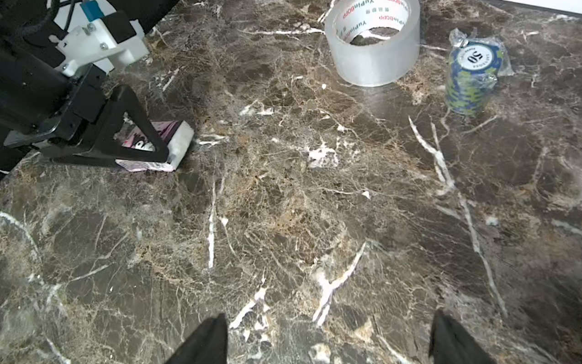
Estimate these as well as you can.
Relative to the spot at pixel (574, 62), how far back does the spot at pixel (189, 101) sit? 6.4 inches
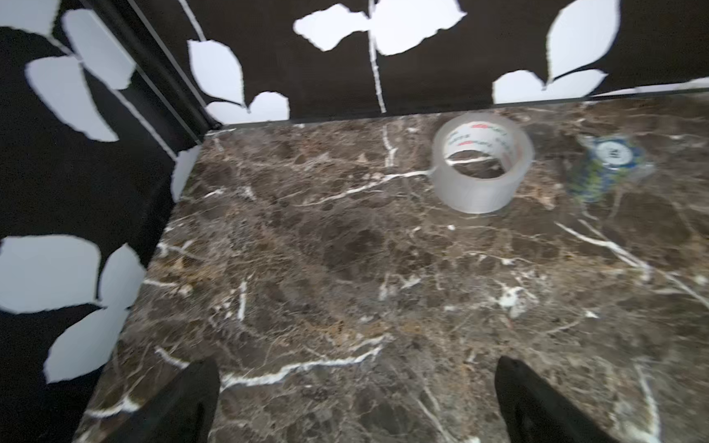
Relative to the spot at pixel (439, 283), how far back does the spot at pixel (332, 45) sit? 3.2 inches
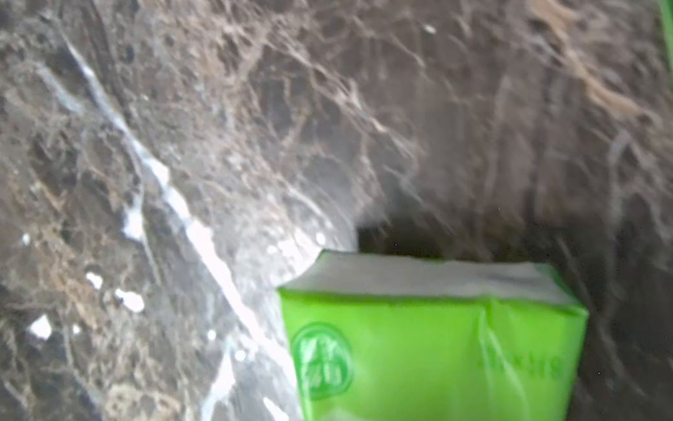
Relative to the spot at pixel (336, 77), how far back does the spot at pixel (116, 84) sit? 0.8 inches
